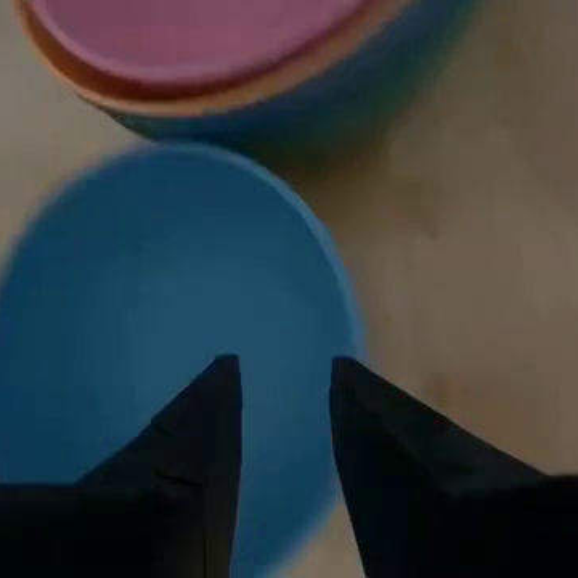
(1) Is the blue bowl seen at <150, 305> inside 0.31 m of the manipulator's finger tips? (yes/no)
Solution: Yes
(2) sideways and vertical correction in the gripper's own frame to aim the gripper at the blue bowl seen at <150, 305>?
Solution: Left 0.047 m, then down 0.030 m
